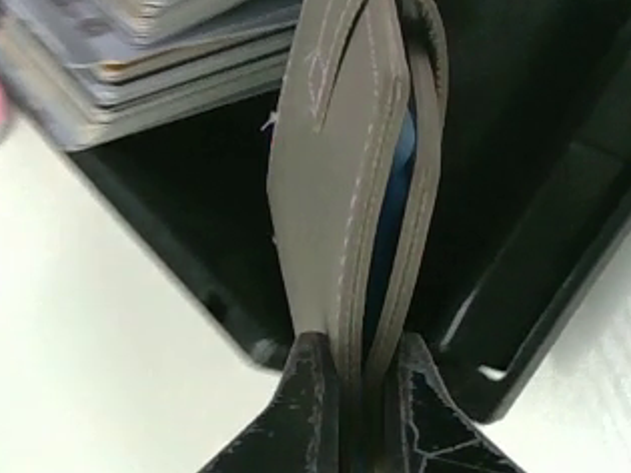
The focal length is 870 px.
Which one is farther, camera-wise: the surface at <357, 393> or the surface at <63, 203>? Format: JSON
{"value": "surface at <63, 203>"}
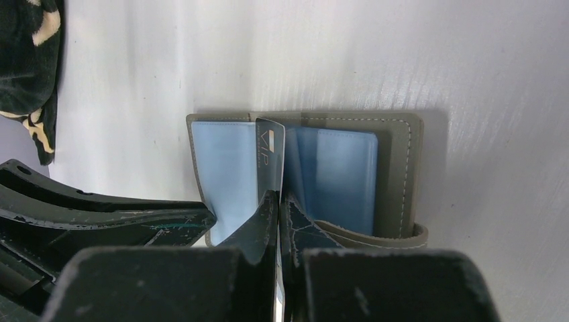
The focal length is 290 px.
Which one is farther, camera-wise: the surface at <327, 160> or the surface at <256, 183>? Format: JSON
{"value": "surface at <256, 183>"}
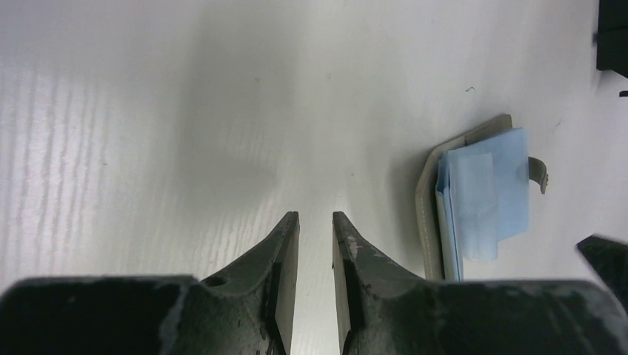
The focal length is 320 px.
Which one is farther, camera-wise: the surface at <103, 220> or the surface at <477, 147>? Format: JSON
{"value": "surface at <477, 147>"}
